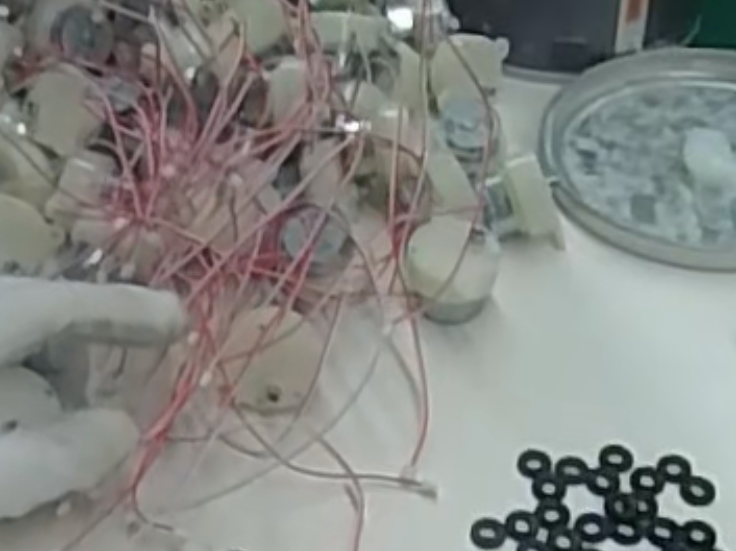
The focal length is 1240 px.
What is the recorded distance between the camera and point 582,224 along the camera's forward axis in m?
0.47

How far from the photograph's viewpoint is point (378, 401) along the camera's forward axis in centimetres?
39.9

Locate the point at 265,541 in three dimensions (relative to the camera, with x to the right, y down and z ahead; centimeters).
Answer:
(-3.0, 7.9, 37.0)

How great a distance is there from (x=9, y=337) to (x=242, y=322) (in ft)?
0.24

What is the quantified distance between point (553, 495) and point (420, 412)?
0.05 metres

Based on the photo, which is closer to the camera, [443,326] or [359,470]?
[359,470]

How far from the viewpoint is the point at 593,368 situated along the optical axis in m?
0.42

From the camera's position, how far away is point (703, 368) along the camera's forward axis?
0.41 meters

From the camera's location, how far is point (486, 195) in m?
0.46

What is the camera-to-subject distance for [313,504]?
380mm

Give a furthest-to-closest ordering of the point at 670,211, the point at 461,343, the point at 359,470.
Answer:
1. the point at 670,211
2. the point at 461,343
3. the point at 359,470

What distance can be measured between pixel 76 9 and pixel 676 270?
10.24 inches

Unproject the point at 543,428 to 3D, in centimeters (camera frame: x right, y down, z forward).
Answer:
(5.6, 4.9, 39.6)

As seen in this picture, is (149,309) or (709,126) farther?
(709,126)

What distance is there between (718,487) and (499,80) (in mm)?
214

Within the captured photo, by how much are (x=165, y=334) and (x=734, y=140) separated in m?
0.26

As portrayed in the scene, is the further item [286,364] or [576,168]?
[576,168]

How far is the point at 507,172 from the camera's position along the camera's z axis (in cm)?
45.8

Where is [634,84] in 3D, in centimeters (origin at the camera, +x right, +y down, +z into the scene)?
(11.5, -8.2, 53.2)

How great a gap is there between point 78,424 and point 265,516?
6.2 cm

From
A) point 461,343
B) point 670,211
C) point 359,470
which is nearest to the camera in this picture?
point 359,470

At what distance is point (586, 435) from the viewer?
1.290 feet

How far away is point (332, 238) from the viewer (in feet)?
1.40
